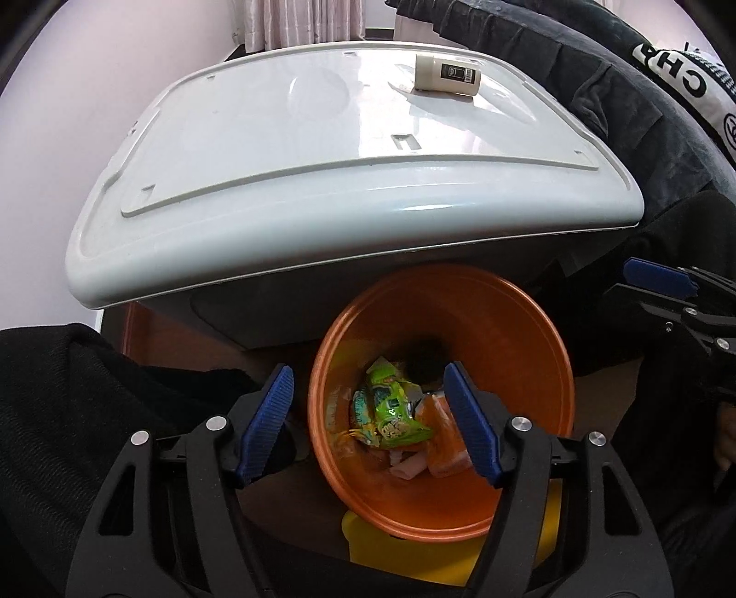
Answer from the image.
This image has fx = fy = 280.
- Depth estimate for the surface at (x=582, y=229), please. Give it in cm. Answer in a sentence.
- The surface at (x=582, y=229) has a depth from the camera of 18.8 centimetres.
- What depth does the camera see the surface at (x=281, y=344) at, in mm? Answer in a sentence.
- The surface at (x=281, y=344) sits 500 millimetres from the camera.
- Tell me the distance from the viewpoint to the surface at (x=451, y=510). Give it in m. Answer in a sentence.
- The range from the camera to the surface at (x=451, y=510) is 0.204 metres.
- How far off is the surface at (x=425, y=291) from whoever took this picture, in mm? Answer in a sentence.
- The estimated depth of the surface at (x=425, y=291) from the camera is 264 millimetres.
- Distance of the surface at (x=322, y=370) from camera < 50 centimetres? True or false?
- True
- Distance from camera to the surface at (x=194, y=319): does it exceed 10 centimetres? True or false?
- True
